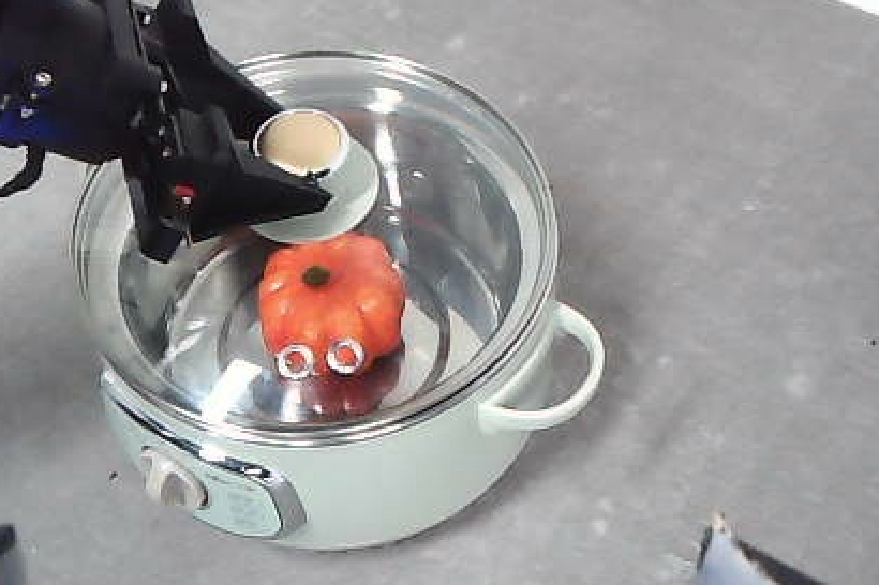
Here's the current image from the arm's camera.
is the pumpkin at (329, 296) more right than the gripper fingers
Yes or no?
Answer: no
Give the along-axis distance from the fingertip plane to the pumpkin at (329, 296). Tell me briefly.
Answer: Looking down the gripper's axis, the fingertips are behind the pumpkin at (329, 296) by 0.358 metres.
